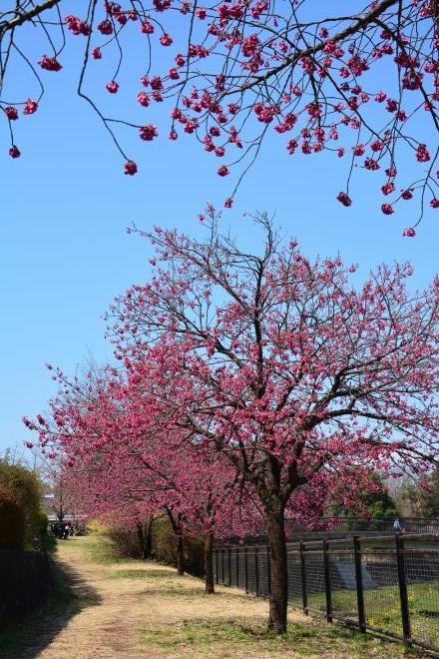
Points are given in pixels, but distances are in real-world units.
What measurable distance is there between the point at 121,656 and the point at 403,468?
17.7 ft

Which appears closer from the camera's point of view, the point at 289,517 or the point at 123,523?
the point at 289,517

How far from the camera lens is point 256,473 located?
1198 centimetres

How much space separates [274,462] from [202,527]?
9.09 m

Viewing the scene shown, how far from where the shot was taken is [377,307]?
39.4 ft

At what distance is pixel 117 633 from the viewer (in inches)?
429

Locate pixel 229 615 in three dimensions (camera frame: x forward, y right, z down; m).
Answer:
(13.12, 0.21, 5.61)

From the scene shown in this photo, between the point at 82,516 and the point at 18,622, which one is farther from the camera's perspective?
the point at 82,516

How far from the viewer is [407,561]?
29.4 feet

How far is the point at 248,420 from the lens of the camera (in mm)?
11211

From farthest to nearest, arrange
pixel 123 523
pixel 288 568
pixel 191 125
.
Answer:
pixel 123 523, pixel 288 568, pixel 191 125

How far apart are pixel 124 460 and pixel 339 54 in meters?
10.7

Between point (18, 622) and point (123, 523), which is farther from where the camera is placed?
point (123, 523)

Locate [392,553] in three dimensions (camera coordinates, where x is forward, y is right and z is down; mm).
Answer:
(9445, 2448, 3168)

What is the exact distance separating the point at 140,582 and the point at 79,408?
22.2ft

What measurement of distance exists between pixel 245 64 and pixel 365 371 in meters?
6.52

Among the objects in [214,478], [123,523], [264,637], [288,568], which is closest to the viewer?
[264,637]

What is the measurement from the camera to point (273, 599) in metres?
11.4

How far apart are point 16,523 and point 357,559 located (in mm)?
6632

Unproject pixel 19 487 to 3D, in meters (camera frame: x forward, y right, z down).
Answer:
(16.09, -4.82, 3.81)

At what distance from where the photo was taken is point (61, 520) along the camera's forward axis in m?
59.6

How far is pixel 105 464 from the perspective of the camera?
14297 millimetres

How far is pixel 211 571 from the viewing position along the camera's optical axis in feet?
61.3
